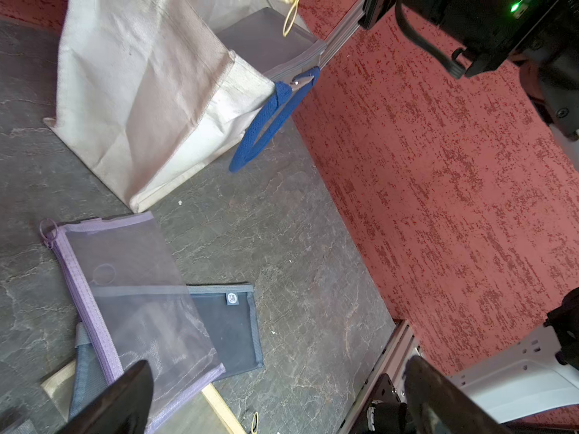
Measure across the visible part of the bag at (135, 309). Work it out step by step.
True size ≈ 22.6 cm
Endpoints: (94, 219), (179, 406)
Size in the image = √((179 − 94)² + (406 − 219)²) = 205 px
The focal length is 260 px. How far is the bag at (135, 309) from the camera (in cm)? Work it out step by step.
Distance = focal length × true size ÷ size in the image = 260 × 22.6 ÷ 205 = 28.7 cm
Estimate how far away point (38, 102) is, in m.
0.323
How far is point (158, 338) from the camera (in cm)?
30.1
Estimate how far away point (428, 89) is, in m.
0.598
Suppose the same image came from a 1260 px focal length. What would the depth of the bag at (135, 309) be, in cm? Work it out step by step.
Distance = focal length × true size ÷ size in the image = 1260 × 22.6 ÷ 205 = 138.9 cm
